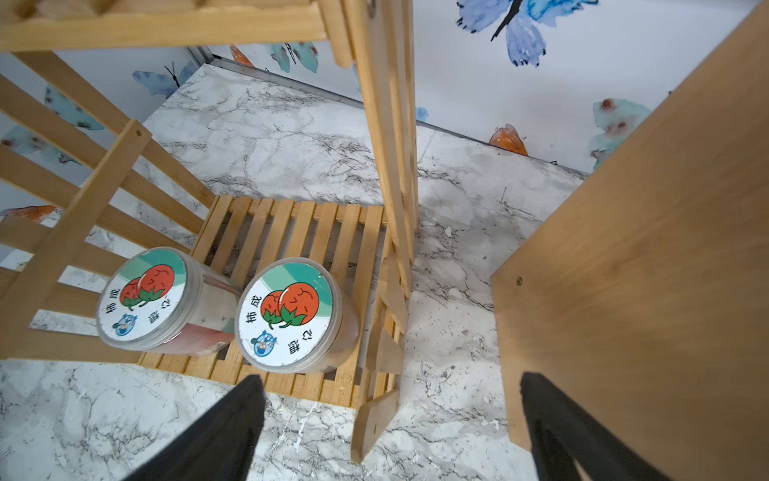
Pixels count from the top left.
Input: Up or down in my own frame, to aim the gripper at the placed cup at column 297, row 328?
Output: down
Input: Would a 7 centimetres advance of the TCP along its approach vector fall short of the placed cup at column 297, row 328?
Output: yes
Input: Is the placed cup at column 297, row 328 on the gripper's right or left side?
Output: left
